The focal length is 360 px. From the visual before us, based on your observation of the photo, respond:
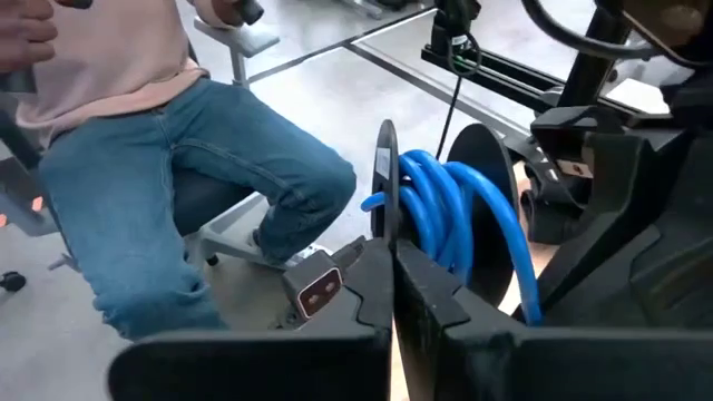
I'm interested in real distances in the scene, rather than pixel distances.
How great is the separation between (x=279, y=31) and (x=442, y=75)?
4.515 feet

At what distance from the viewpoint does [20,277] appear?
1231mm

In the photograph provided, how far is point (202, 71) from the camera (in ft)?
2.778

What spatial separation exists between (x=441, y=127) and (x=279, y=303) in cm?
115.3

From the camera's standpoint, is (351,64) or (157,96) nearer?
(157,96)

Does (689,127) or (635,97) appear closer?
(689,127)

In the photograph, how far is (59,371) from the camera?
1038 mm

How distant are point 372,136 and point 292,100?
580 millimetres

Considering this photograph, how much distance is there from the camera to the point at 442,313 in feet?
0.209

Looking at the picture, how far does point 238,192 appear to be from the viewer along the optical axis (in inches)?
32.57

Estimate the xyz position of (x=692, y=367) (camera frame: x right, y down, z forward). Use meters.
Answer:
(0.032, 0.016, 0.034)

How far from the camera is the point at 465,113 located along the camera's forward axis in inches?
72.88

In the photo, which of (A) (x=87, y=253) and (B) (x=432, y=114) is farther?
(B) (x=432, y=114)

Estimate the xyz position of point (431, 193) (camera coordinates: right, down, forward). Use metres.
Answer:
(0.025, -0.001, 0.119)

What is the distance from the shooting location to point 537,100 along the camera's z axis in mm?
520

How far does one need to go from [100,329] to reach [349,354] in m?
1.403

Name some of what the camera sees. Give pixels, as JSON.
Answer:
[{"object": "bright blue cable", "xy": [451, 206]}]

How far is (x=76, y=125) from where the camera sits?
706mm
